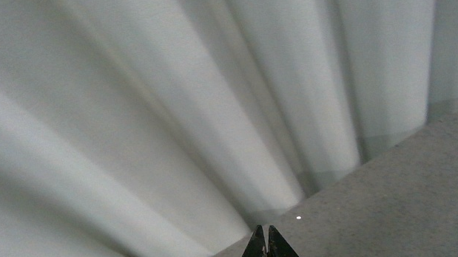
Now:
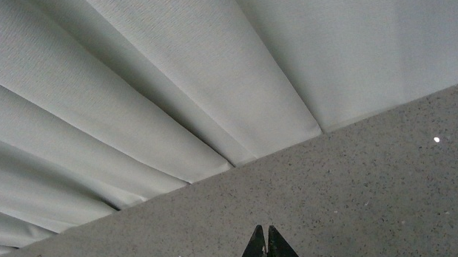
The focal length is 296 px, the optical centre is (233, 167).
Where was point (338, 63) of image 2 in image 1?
[156, 243]
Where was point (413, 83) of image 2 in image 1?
[209, 246]
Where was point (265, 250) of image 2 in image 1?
on the gripper
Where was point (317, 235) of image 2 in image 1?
out of view
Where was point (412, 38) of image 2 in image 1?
[190, 229]
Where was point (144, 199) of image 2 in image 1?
out of view
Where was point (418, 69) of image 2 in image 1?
[207, 240]
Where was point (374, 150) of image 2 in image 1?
out of view
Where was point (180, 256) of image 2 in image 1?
out of view
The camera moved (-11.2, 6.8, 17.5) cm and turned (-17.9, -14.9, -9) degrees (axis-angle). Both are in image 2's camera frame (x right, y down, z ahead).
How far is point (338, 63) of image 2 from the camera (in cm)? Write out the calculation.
Match in image 1: (156, 243)
Lens distortion: small
Without the rotation = (156, 243) rotated by (17.9, 14.9, 9) degrees = (233, 142)
Disparity in x = 233 - 338 = -105 px
Pixels from centre = 233 - 233 = 0 px
Depth = (focal length * move right - pixels from centre * move ahead) / disparity = (296 * (-11.2) - 0 * 17.5) / (-105) = (-3315.2 - 0) / (-105) = -3315.2 / (-105) = 31.6 cm
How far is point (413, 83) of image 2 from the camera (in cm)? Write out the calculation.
Match in image 1: (209, 246)
Lens distortion: small
Without the rotation = (209, 246) rotated by (17.9, 14.9, 9) degrees = (282, 153)
Disparity in x = 282 - 413 = -131 px
Pixels from centre = 282 - 233 = 49 px
Depth = (focal length * move right - pixels from centre * move ahead) / disparity = (296 * (-11.2) - 49 * 17.5) / (-131) = (-3315.2 - 857.5) / (-131) = -4172.7 / (-131) = 31.9 cm
